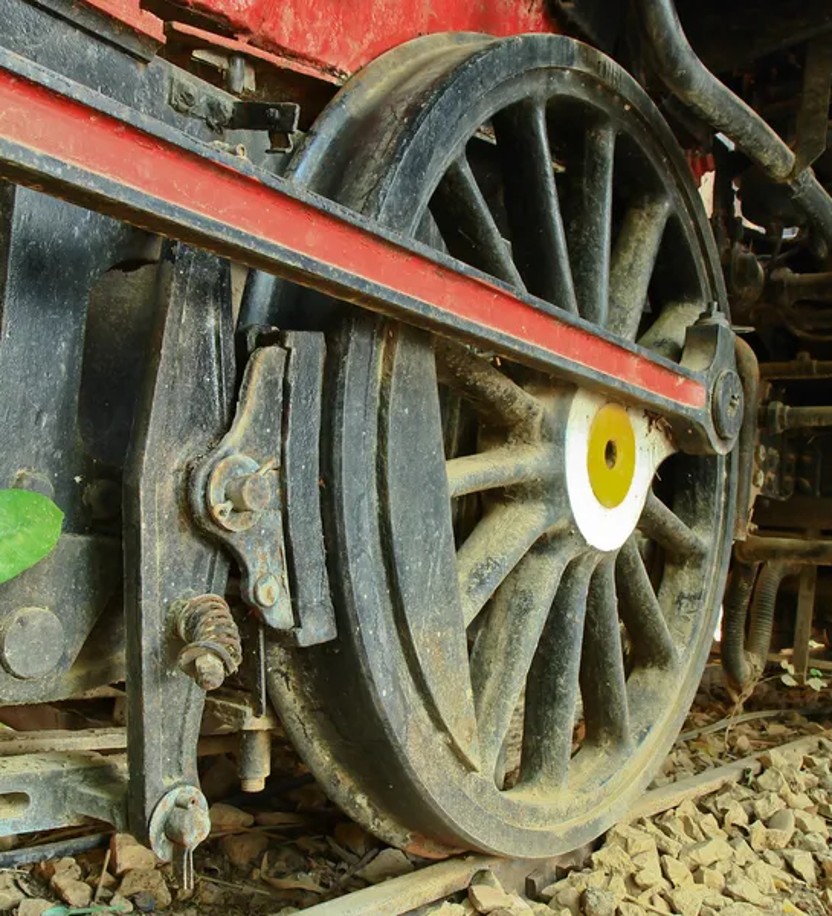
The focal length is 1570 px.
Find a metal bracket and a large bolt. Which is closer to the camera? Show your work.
Metal bracket: pixel (251, 490), depth ~ 192.0 cm
Large bolt: pixel (727, 405), depth ~ 282.2 cm
Depths: 192.0 < 282.2
Closer to the camera: metal bracket
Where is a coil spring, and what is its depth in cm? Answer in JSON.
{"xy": [209, 631], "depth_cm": 186.4}
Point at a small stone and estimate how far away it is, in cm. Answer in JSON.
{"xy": [386, 866], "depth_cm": 252.5}
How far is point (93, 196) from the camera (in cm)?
167.2
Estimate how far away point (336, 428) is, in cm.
203.7
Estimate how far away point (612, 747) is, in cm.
270.0
